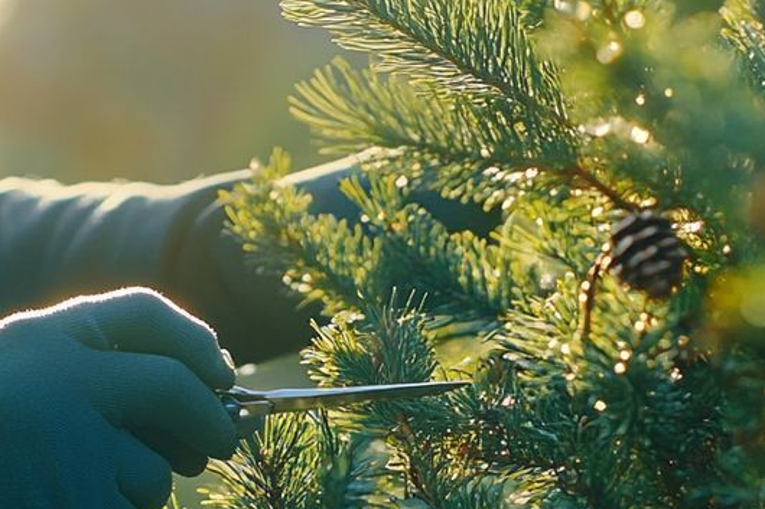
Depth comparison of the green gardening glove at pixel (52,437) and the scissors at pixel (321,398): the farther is the green gardening glove.
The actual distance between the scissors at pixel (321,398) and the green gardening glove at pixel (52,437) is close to 13.8 centimetres.
